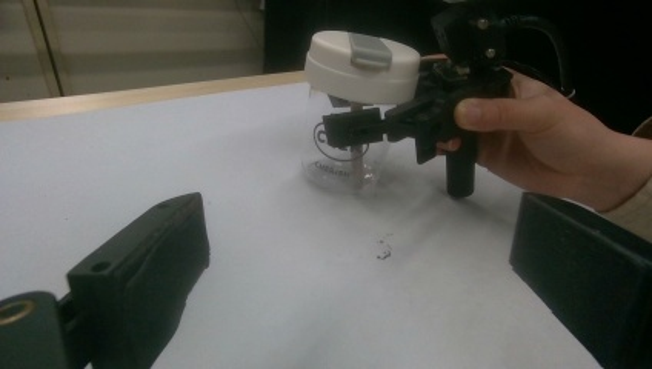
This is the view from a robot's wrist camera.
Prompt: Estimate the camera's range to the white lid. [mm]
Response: It's roughly 208 mm from the lens.

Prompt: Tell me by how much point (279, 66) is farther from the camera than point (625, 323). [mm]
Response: By about 1444 mm.

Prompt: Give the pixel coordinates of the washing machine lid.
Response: The camera can't see the washing machine lid from here.

